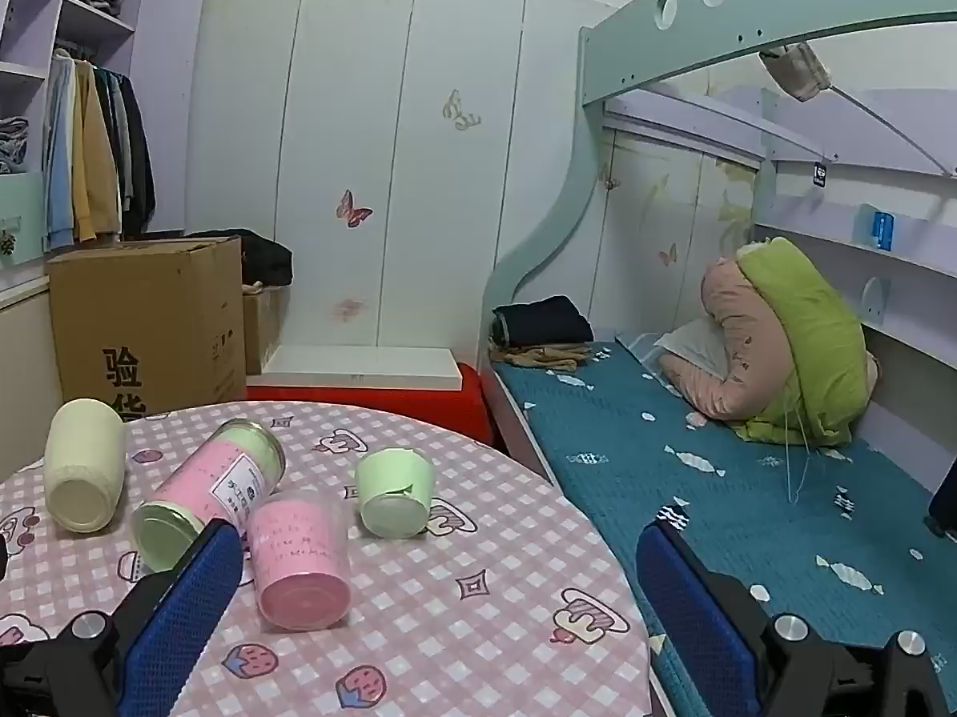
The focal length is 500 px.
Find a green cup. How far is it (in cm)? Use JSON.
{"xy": [394, 490], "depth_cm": 34.1}
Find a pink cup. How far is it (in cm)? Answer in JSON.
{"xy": [300, 558], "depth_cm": 26.0}
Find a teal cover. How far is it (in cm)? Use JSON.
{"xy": [757, 506], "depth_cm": 89.4}
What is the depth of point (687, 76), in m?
1.495
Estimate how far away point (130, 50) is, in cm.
119.0
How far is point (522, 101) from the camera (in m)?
1.525
